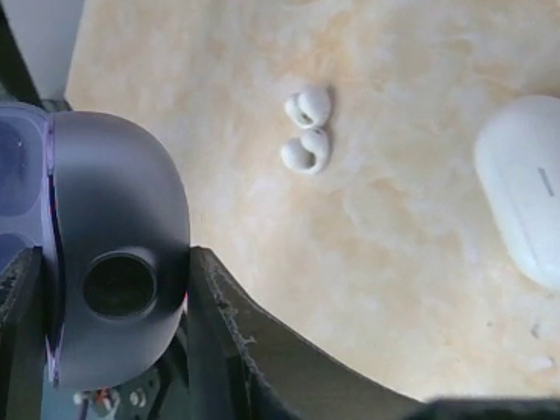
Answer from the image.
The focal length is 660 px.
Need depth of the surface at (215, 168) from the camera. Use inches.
17.2
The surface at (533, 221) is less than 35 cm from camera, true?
yes
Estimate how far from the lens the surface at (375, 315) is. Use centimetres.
32.8
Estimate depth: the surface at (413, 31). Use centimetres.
30.5
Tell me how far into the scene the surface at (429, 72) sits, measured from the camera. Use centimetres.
29.9
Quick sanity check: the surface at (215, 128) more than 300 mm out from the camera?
yes
